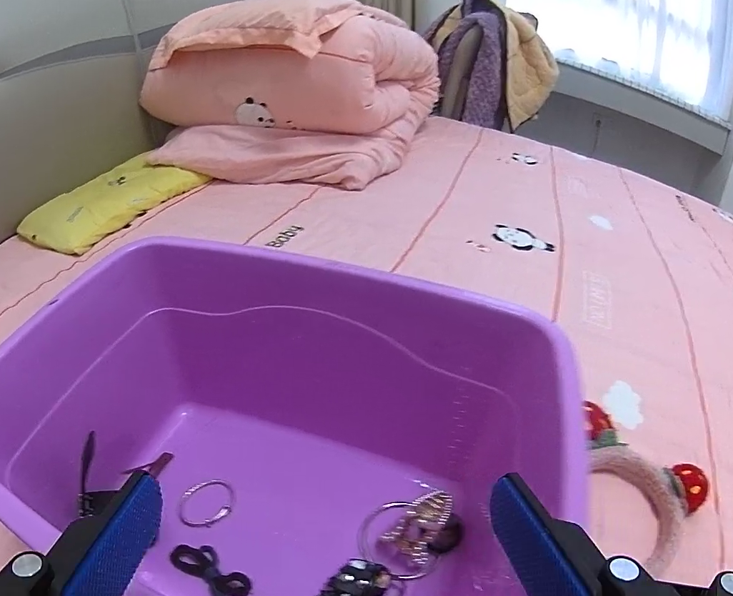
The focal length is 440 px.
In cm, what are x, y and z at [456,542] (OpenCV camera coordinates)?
(7.9, 19.9, 31.8)

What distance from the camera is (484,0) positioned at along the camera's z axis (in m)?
1.336

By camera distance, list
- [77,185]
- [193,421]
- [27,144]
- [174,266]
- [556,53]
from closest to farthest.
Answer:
1. [174,266]
2. [193,421]
3. [27,144]
4. [77,185]
5. [556,53]

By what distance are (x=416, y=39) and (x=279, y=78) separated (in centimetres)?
49.4

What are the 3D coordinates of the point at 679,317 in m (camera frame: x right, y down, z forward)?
(0.553, 0.013, 0.628)

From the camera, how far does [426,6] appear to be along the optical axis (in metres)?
1.901

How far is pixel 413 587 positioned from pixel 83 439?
0.296 m

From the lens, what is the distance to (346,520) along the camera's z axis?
1.107 ft

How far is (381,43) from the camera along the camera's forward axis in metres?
0.853

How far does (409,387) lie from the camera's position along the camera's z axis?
1.117 ft

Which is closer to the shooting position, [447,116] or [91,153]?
[91,153]

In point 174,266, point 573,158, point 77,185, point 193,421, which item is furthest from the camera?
point 573,158

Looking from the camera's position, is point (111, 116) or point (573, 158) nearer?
point (111, 116)

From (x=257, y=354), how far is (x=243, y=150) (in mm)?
692

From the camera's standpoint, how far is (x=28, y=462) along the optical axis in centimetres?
23.1

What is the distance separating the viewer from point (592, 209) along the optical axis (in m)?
0.970

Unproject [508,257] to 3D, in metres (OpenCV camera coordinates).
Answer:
(0.243, -0.073, 0.726)

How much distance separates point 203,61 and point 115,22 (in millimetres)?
321

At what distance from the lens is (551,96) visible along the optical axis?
242.4 cm

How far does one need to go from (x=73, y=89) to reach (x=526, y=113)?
1.656 metres

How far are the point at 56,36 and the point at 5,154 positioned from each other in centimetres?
30.9

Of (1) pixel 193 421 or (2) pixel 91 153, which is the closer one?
(1) pixel 193 421

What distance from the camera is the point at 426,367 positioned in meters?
0.327
